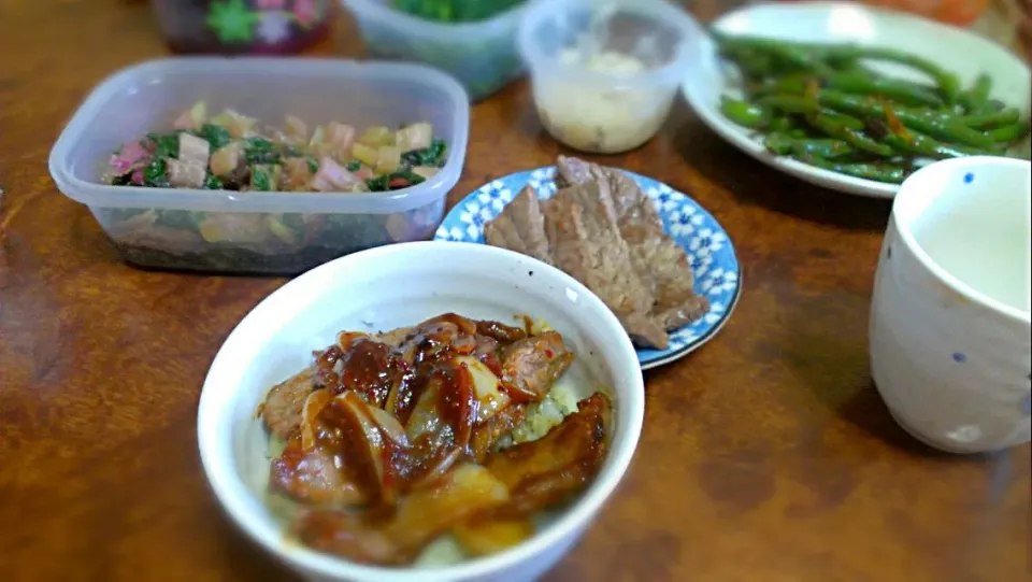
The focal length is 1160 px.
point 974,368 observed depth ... 0.339 meters
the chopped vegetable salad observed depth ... 0.455 meters
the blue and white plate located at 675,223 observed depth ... 0.448 meters
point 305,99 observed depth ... 0.497 meters
